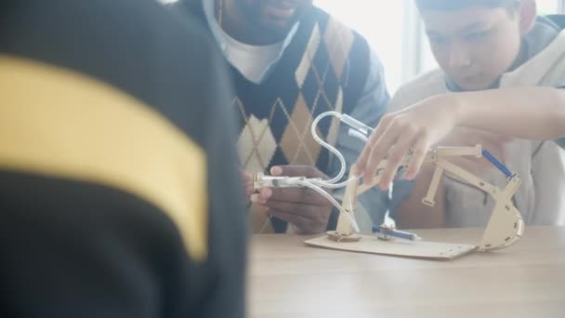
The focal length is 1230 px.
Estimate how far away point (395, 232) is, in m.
1.45
